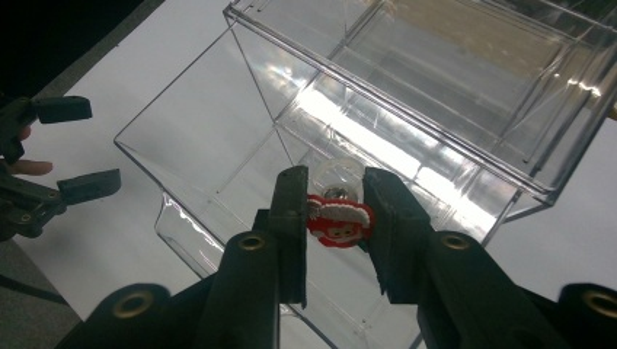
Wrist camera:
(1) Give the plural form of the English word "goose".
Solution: Geese
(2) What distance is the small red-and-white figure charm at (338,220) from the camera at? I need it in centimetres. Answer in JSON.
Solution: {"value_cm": 9.3}
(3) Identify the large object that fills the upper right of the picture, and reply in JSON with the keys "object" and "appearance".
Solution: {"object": "plastic container", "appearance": "clear and transparent, with straight edges and shiny reflections"}
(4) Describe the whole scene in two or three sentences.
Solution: A dark gripper holds a small red-and-white item in front of a clear plastic container with an open compartment. The container sits on a white surface, and light reflects off its panels. At the left edge, another dark gripper is visible, with what look like someone's fingers behind it.
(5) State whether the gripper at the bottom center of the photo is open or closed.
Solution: It is closed around a small item.
